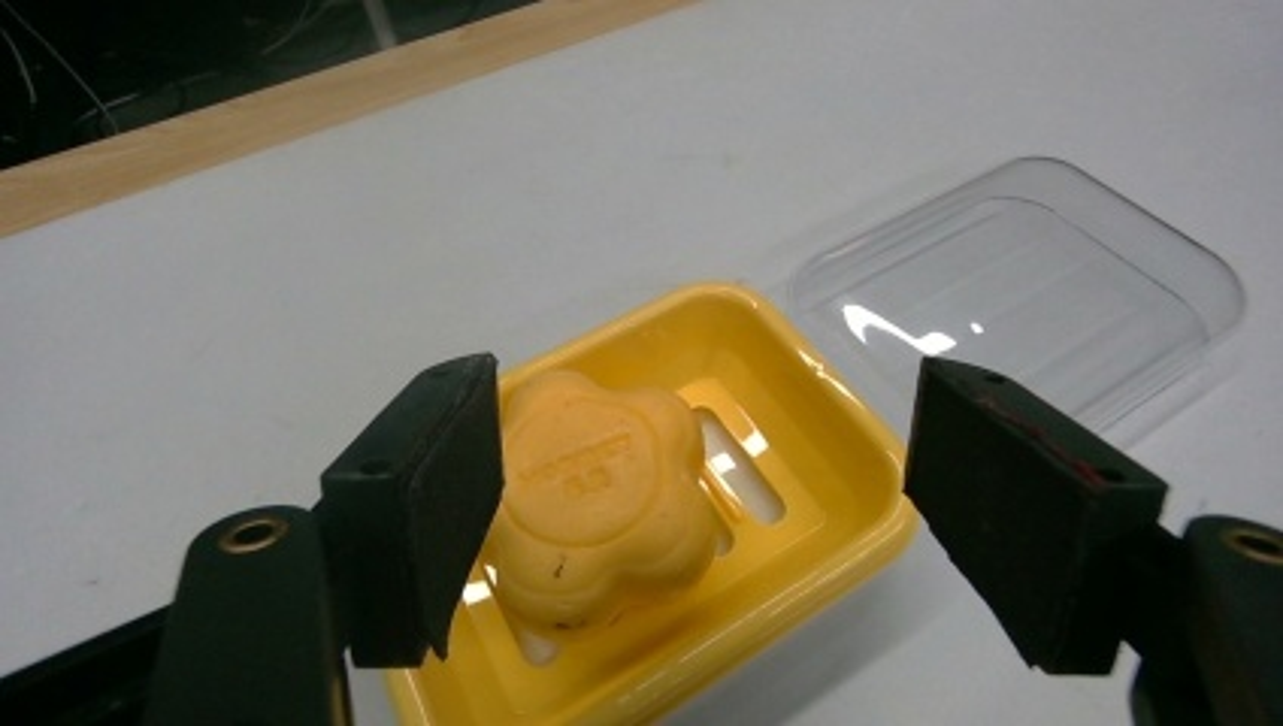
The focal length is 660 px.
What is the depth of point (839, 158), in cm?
28.2
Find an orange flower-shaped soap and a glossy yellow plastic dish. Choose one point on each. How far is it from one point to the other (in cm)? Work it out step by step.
Orange flower-shaped soap: pixel (603, 530), depth: about 14.2 cm
Glossy yellow plastic dish: pixel (709, 346), depth: about 20.2 cm
Gap in the image plane: about 5.1 cm
Depth gap = 20.2 - 14.2 = 6.0 cm
Straight-line distance = sqrt(gap in the image plane^2 + depth gap^2) = sqrt(5.1^2 + 6.0^2) = 7.9 cm
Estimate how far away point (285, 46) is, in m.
1.438
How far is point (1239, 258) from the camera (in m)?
0.241
